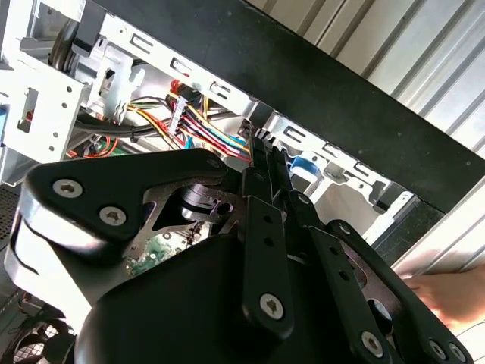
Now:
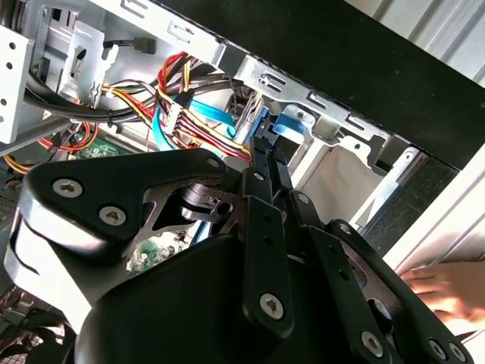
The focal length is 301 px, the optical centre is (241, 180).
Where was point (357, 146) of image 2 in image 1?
[361, 186]
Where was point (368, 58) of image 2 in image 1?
[377, 122]
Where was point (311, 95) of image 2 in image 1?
[326, 146]
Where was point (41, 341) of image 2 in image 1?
[56, 332]
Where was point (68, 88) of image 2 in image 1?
[95, 105]
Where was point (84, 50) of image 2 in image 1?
[112, 71]
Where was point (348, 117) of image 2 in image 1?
[356, 165]
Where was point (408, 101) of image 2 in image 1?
[407, 157]
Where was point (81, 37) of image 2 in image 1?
[111, 61]
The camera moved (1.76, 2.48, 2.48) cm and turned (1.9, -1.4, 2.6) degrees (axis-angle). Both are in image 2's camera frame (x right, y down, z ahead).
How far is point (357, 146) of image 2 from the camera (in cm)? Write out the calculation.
Same point in image 1: (361, 186)
Lens distortion: small
Corrected for the turn = (361, 186) rotated by (-1.9, 1.4, -2.6) degrees = (370, 190)
Parallax in y = 190 − 146 = 44 px
Pixels from centre = 190 − 180 = 10 px
Depth = (focal length × move down − pixels from centre × move ahead) / parallax = (301 × 2.48 − 10 × 2.48) / 44 = (746.48 − 24.8) / 44 = 721.68 / 44 = 16.4 cm
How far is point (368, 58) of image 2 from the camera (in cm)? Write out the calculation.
Same point in image 1: (377, 122)
Lens distortion: small
Corrected for the turn = (377, 122) rotated by (-1.9, 1.4, -2.6) degrees = (383, 125)
Parallax in y = 125 − 58 = 67 px
Pixels from centre = 125 − 180 = -55 px
Depth = (focal length × move down − pixels from centre × move ahead) / parallax = (301 × 2.48 − (-55) × 2.48) / 67 = (746.48 − (-136.4)) / 67 = 882.88 / 67 = 13.2 cm
